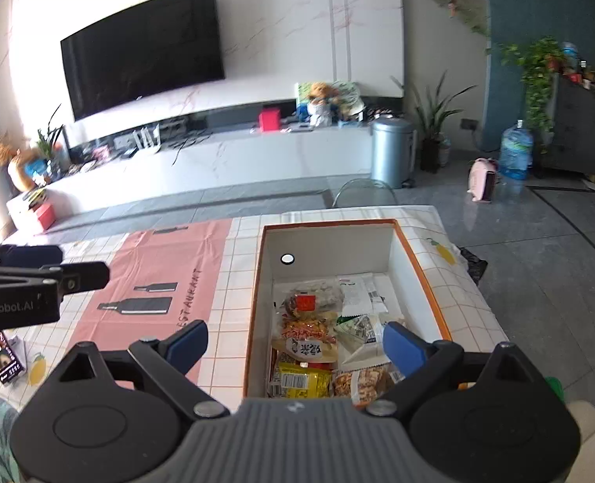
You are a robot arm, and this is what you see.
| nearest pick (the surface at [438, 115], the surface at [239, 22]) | the surface at [239, 22] |
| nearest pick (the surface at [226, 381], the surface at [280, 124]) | the surface at [226, 381] |
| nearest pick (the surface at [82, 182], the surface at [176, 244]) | the surface at [176, 244] |
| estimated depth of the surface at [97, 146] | 6.1 ft |
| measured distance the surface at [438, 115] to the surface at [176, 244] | 6.4 ft |
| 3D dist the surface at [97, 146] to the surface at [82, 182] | 1.1 ft |
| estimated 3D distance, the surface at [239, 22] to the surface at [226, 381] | 6.5 ft |
